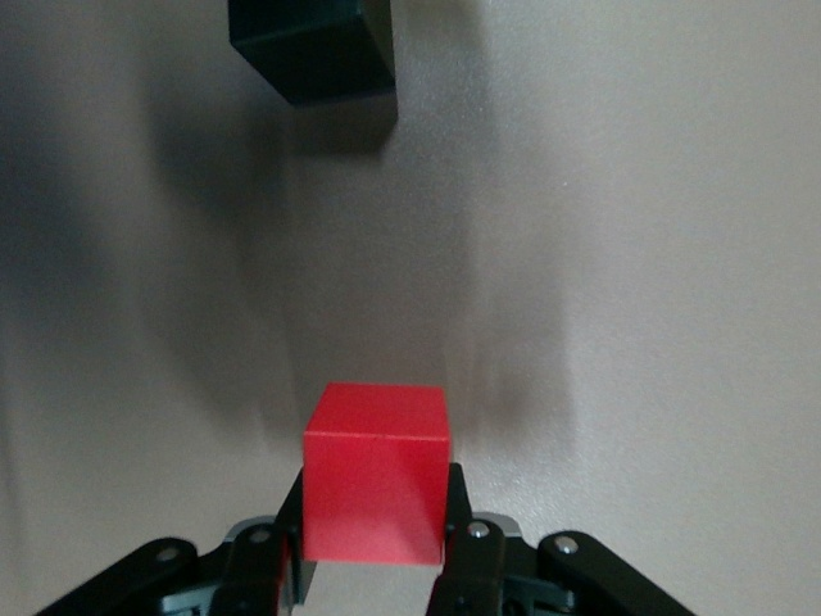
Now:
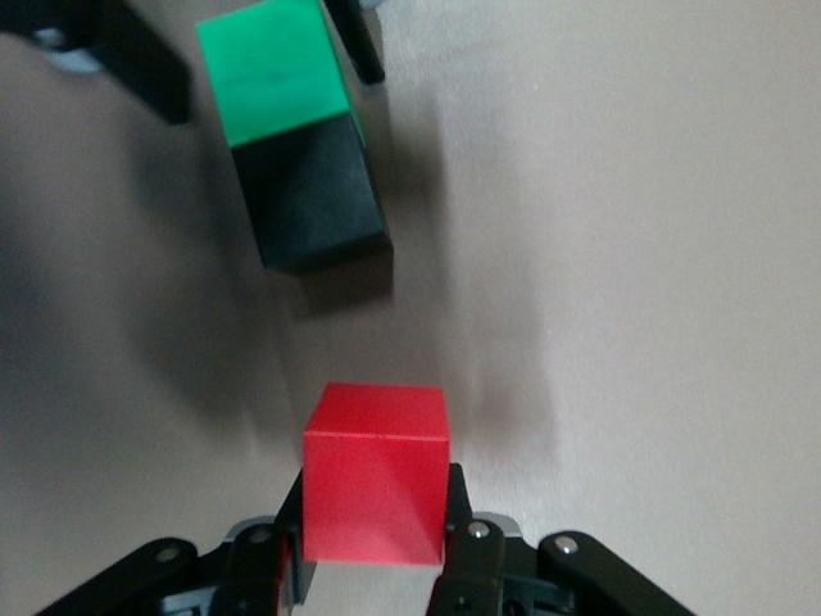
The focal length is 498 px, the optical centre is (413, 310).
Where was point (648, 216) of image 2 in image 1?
[680, 66]
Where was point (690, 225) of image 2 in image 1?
[725, 77]
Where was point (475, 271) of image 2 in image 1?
[493, 118]
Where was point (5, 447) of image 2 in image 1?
[15, 284]
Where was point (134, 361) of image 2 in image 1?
[142, 201]
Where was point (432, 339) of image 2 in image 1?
[446, 188]
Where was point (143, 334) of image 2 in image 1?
[151, 174]
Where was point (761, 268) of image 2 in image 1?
[799, 126]
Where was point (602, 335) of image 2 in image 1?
[622, 191]
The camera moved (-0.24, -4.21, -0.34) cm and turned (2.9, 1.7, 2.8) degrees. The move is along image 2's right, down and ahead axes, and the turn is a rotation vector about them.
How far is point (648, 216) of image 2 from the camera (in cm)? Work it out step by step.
In image 1: (680, 66)
Lens distortion: small
Corrected for the turn = (680, 66) rotated by (-2.9, -1.7, -2.8) degrees = (644, 88)
Shift in y = 88 - 216 = -128 px
Pixels from centre = 88 - 310 = -222 px
Depth = (focal length * move down - pixels from centre * move ahead) / shift = (498 * (-4.21) - (-222) * (-0.34)) / (-128) = (-2096.58 - 75.48) / (-128) = -2172.06 / (-128) = 17.0 cm
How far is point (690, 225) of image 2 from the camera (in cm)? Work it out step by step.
In image 1: (725, 77)
Lens distortion: small
Corrected for the turn = (725, 77) rotated by (-2.9, -1.7, -2.8) degrees = (688, 97)
Shift in y = 97 - 225 = -128 px
Pixels from centre = 97 - 310 = -213 px
Depth = (focal length * move down - pixels from centre * move ahead) / shift = (498 * (-4.21) - (-213) * (-0.34)) / (-128) = (-2096.58 - 72.42) / (-128) = -2169 / (-128) = 16.9 cm
